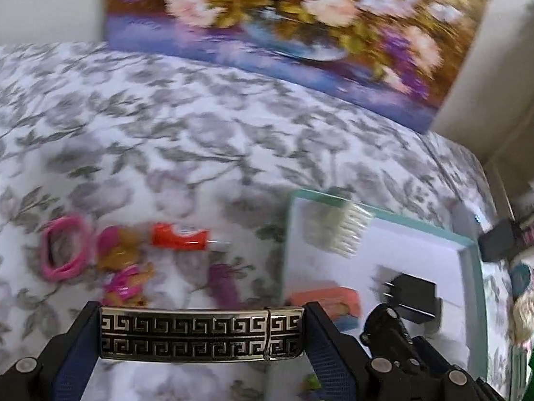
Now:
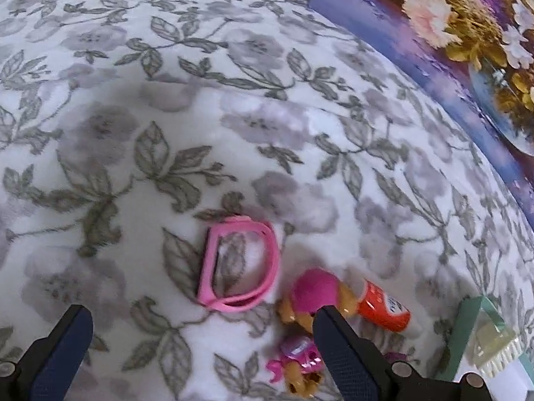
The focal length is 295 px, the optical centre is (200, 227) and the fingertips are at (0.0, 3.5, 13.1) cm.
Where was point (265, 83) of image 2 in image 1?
[70, 129]
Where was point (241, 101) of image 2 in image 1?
[52, 150]
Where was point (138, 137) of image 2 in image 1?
out of view
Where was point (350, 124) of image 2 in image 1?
[131, 126]
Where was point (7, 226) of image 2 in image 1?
out of view
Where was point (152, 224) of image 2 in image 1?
[16, 246]
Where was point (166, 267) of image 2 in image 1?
[29, 267]
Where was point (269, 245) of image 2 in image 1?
[81, 229]
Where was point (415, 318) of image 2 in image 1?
[230, 235]
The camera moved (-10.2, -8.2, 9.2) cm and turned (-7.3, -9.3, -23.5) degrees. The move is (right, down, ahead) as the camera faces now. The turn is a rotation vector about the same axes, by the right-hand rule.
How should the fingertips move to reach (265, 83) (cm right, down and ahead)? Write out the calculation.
Same point in image 1: (70, 129)
Lens distortion: too large to triangulate
Depth by eye ≈ 24.8 cm
Right of the camera ≈ 6.0 cm
Down from the camera ≈ -13.4 cm
From the fingertips = (right, down, depth) - fingertips = (6.0, -13.4, 24.8) - (0.0, 3.5, 13.1) = (6.0, -16.9, 11.7) cm
Between the fingers? no
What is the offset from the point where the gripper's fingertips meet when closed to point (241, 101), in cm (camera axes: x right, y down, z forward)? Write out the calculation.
Same point in image 1: (52, 150)
Lens distortion: too large to triangulate
Depth by eye ≈ 22.0 cm
Right of the camera ≈ 3.3 cm
Down from the camera ≈ -10.1 cm
From the fingertips = (right, down, depth) - fingertips = (3.3, -10.1, 22.0) - (0.0, 3.5, 13.1) = (3.3, -13.6, 8.9) cm
Between the fingers? no
